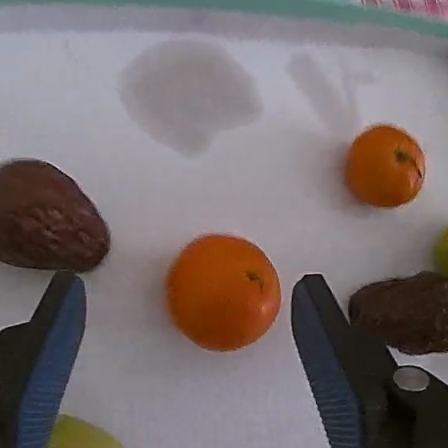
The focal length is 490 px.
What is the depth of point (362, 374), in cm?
7.8
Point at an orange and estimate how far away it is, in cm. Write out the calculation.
Pixel: (222, 293)
Opposite edges: (177, 256), (269, 329)
Size in pixels = √((269 − 177)² + (329 − 256)²) = 117 px
Physical size ≈ 3.8 cm
Depth = focal length × physical size ÷ size in pixels = 490 × 3.8 ÷ 117 = 15.9 cm
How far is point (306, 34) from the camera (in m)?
0.224
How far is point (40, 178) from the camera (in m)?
0.146
